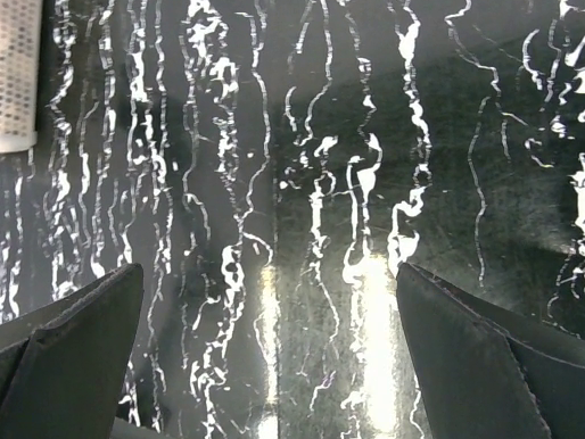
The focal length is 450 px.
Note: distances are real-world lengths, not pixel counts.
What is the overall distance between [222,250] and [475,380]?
0.359m

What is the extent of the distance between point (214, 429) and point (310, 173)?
26.9cm

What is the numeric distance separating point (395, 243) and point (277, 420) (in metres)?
0.193

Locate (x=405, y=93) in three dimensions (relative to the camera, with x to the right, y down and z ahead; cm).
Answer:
(8.7, -9.7, 34.6)

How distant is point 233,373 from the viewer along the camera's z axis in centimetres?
42.6

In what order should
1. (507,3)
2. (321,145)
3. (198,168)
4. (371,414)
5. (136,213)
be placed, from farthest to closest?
(136,213)
(198,168)
(321,145)
(371,414)
(507,3)

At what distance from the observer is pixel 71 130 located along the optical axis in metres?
0.589

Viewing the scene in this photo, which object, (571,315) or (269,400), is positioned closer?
(571,315)

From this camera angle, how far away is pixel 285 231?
40.0 centimetres

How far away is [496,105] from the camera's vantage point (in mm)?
311

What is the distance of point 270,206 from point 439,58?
0.607 feet

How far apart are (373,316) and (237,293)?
13.8 centimetres

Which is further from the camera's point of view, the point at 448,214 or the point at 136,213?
the point at 136,213

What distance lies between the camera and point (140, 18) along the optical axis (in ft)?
1.704

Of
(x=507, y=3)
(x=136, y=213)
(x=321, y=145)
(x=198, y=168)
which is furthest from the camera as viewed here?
(x=136, y=213)

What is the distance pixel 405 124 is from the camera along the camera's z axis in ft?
1.132

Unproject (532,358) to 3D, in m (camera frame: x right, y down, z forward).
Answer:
(0.040, 0.023, 0.075)

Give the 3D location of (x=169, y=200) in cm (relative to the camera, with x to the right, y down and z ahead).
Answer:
(-13.5, -2.0, 48.1)

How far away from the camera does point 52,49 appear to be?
2.038ft

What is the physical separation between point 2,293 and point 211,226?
0.450 meters

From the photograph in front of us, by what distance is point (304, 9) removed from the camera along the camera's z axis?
1.304ft

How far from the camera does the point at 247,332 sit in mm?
419

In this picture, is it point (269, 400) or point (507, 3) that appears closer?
point (507, 3)
